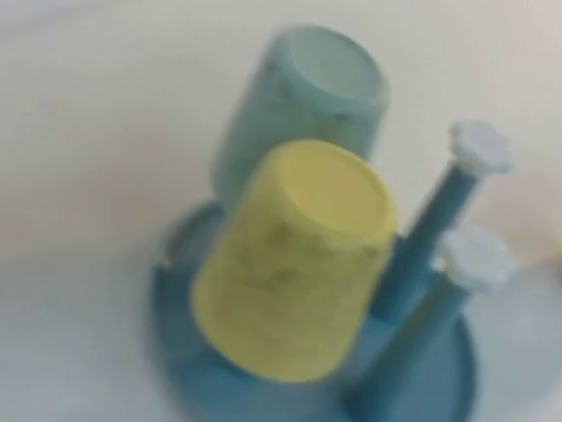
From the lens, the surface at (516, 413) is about 45.2 cm away.
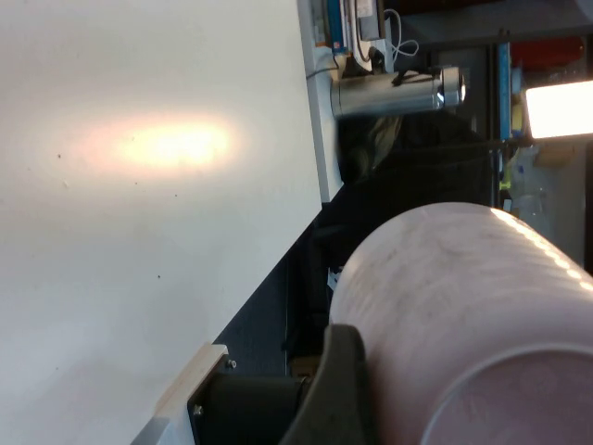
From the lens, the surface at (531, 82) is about 228.1 cm away.
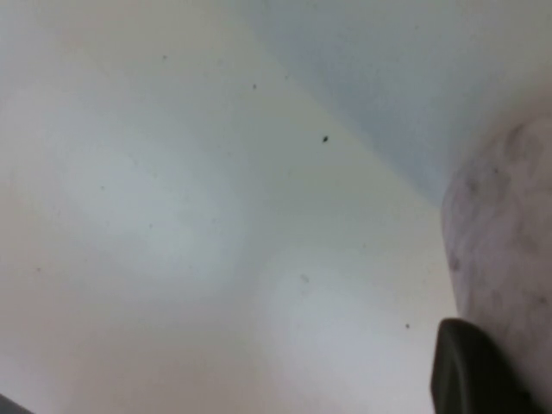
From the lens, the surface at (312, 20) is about 12.2 cm away.
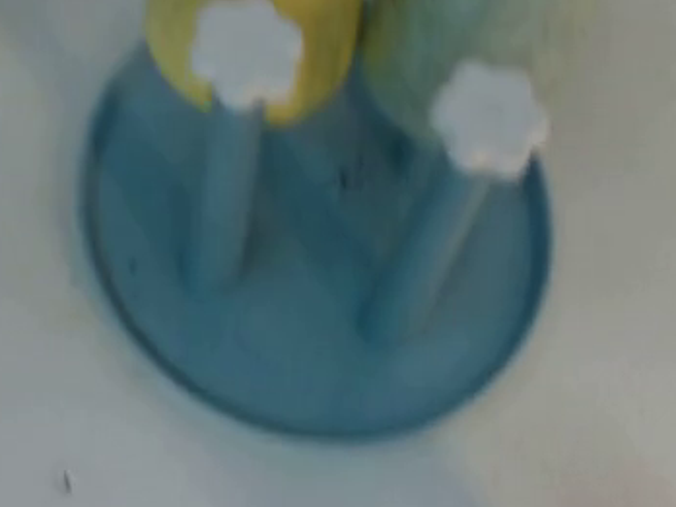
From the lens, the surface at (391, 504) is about 44.7 cm away.
